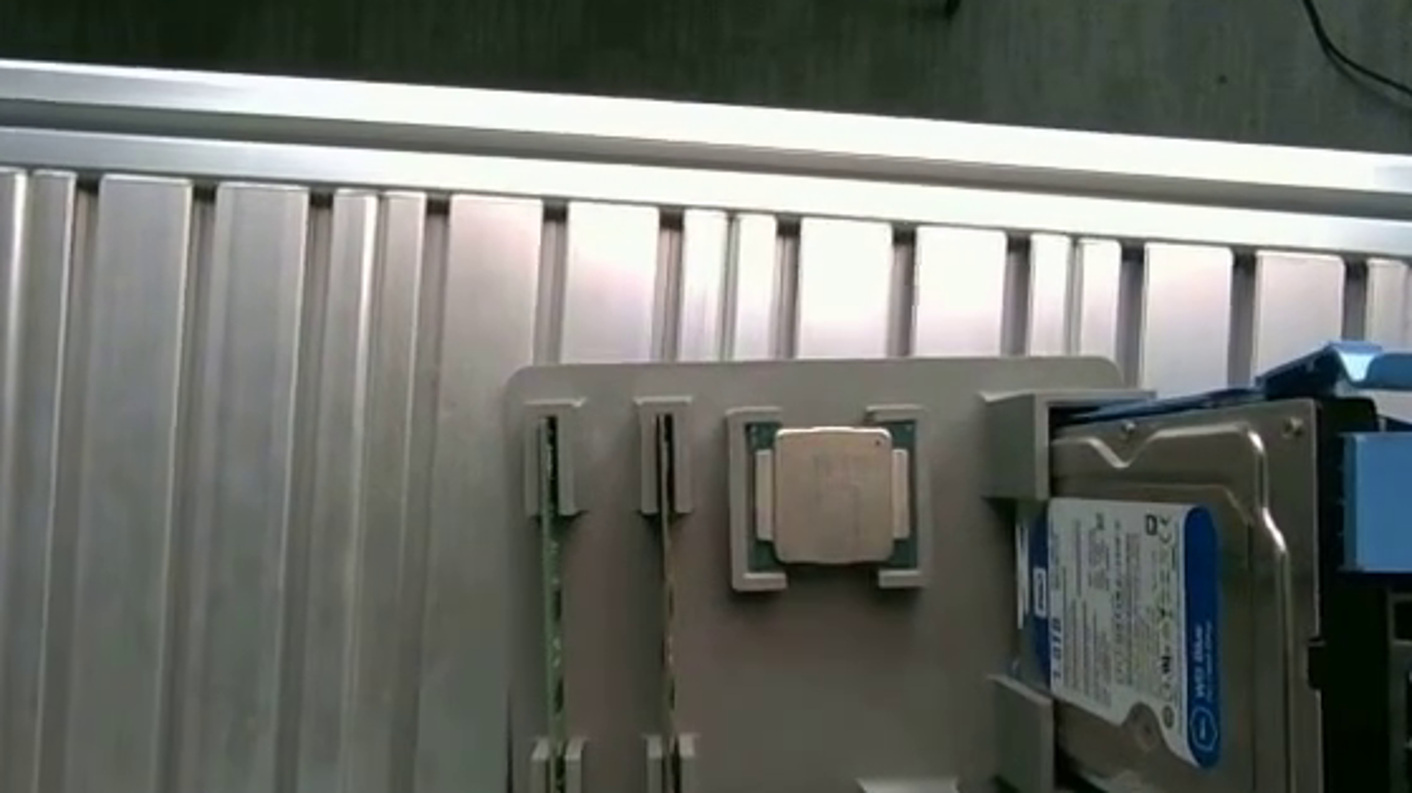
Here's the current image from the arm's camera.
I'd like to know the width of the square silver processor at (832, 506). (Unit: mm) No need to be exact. 47 mm
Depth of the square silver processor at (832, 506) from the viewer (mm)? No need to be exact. 316 mm
